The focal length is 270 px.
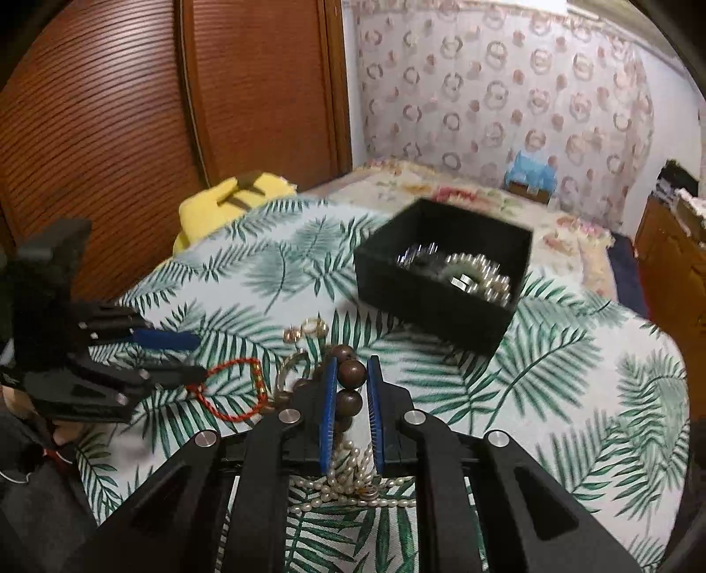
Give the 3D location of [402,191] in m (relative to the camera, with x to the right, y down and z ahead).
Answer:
(0.225, -0.469, 1.126)

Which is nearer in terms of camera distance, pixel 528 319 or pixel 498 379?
pixel 498 379

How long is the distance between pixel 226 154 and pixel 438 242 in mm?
865

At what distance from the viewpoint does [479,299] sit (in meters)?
0.159

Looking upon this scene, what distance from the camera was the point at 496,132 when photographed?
1462 millimetres

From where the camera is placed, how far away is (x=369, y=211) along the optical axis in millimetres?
373

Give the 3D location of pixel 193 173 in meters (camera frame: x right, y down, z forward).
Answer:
(-0.546, -0.427, 0.748)

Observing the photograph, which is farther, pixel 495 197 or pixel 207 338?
pixel 495 197

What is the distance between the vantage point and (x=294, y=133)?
1.011m

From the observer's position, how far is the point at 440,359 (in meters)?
0.194

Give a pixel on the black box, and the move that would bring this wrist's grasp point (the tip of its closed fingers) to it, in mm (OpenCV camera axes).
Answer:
(441,300), offset (61, -34, 52)

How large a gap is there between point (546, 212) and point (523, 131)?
2.925 ft

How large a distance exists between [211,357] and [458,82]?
2.135m

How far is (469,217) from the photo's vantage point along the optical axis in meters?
0.252

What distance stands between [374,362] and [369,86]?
2.367 meters

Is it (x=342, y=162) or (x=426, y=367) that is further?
(x=342, y=162)

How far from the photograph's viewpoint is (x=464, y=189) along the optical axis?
114.5 cm

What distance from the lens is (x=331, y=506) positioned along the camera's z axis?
12.4cm
